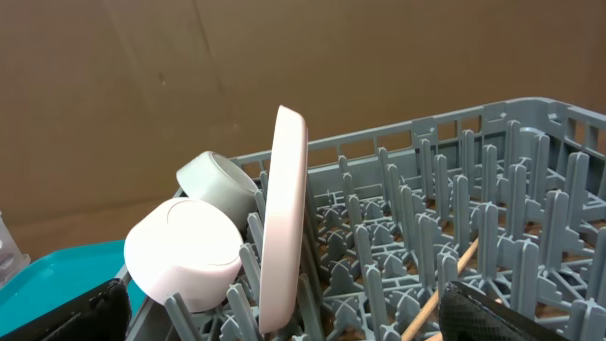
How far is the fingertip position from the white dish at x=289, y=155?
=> 12.1 cm from the fingertips.
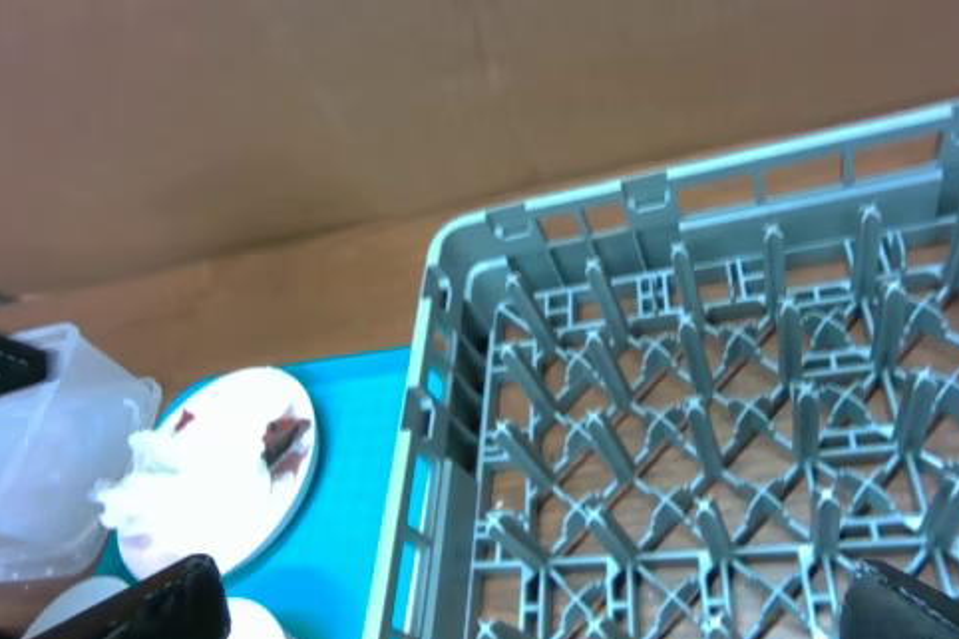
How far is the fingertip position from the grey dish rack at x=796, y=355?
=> 32.3 cm from the fingertips.
